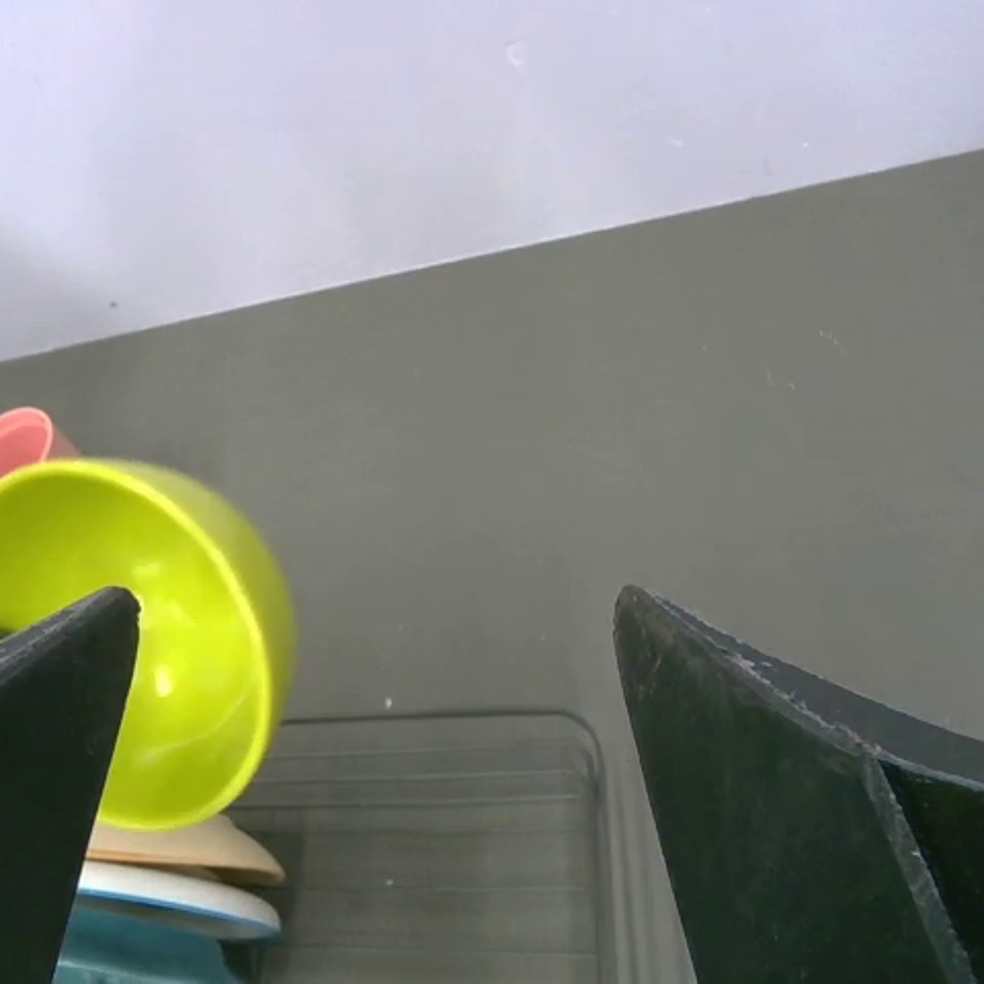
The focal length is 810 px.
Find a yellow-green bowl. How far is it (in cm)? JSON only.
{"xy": [68, 527], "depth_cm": 25.8}
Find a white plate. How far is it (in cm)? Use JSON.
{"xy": [218, 911], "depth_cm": 35.3}
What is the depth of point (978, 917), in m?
0.060
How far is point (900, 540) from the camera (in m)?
0.465
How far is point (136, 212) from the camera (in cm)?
70.3
